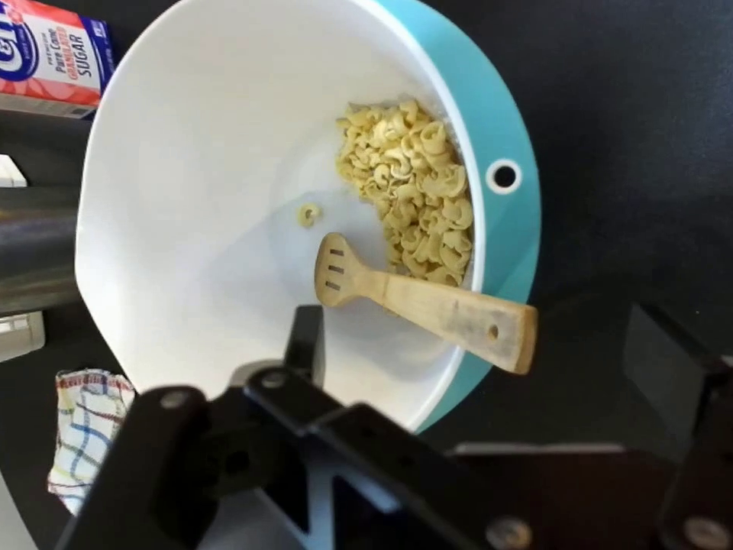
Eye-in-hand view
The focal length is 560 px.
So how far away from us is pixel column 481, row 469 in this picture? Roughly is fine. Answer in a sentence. Looking through the camera, pixel column 481, row 469 is about 9 centimeters away.
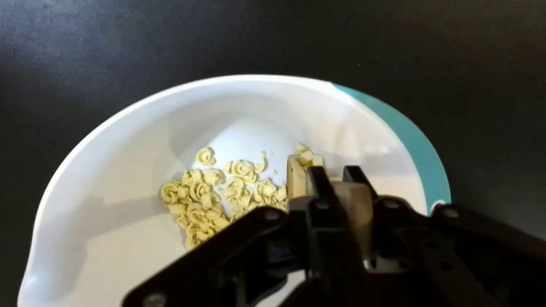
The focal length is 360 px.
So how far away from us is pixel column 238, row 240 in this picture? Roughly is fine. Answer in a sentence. Looking through the camera, pixel column 238, row 240 is about 11 centimeters away.
